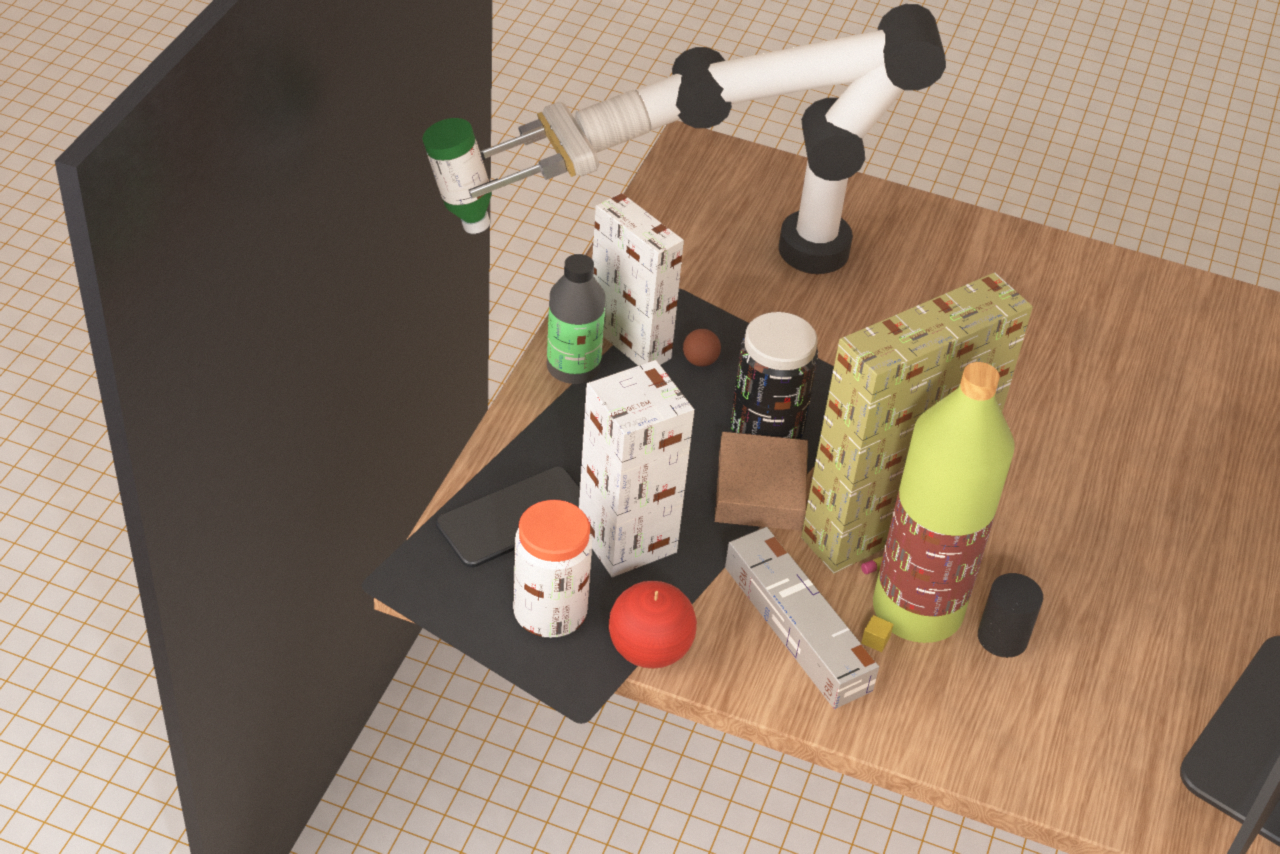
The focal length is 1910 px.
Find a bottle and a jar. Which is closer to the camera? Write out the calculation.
Bottle: pixel (945, 510), depth ≈ 166.5 cm
Jar: pixel (775, 377), depth ≈ 187.2 cm
Comparison: 166.5 < 187.2
Answer: bottle
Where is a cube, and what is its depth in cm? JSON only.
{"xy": [877, 633], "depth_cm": 177.5}
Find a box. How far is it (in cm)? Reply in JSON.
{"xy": [637, 279], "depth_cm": 195.3}
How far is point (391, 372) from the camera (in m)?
2.386
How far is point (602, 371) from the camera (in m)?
2.020
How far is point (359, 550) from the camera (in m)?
2.478
